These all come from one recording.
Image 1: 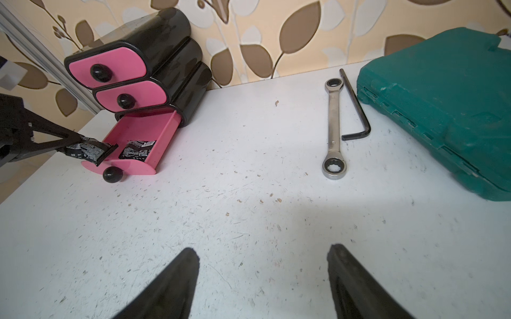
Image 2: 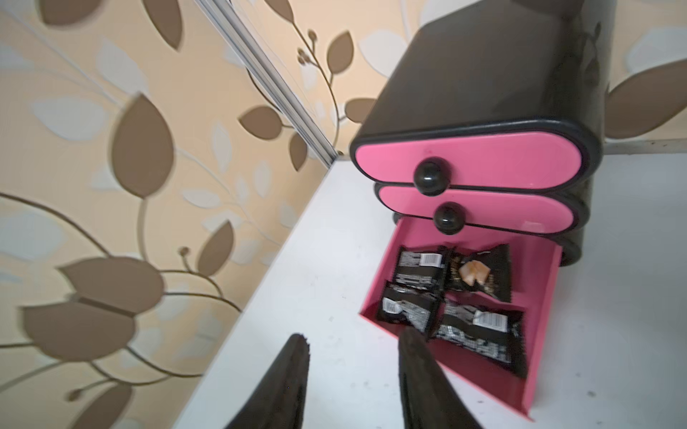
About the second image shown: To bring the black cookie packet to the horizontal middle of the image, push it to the left.
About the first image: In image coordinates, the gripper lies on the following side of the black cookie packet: right.
